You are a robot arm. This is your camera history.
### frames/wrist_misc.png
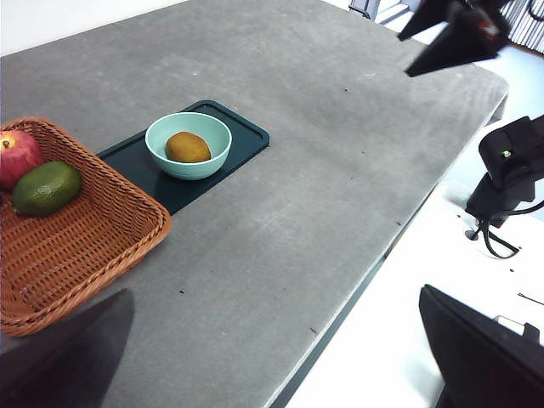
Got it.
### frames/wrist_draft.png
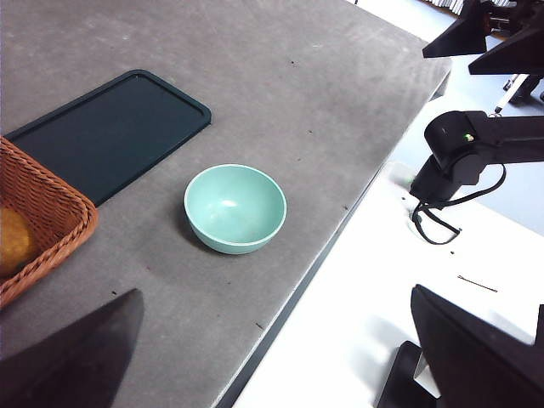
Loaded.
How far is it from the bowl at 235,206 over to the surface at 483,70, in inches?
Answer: 12.4
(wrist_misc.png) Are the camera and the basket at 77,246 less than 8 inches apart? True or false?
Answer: false
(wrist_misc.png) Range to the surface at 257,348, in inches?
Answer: 16.5
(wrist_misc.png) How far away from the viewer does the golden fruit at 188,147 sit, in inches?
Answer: 21.8
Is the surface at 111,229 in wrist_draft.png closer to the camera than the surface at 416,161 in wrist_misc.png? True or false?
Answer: true
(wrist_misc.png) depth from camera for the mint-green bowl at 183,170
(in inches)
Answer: 21.1
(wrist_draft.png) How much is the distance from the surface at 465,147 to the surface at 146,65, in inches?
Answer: 20.3
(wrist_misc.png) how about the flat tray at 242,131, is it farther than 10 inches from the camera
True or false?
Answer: true
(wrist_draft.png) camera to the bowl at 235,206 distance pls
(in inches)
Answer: 20.1
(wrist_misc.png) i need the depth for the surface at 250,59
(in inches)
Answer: 33.1
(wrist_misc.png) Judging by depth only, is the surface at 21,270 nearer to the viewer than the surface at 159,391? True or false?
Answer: false
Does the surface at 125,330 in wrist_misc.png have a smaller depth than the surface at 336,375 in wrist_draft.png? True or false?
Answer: true
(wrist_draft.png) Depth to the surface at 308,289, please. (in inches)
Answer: 18.2
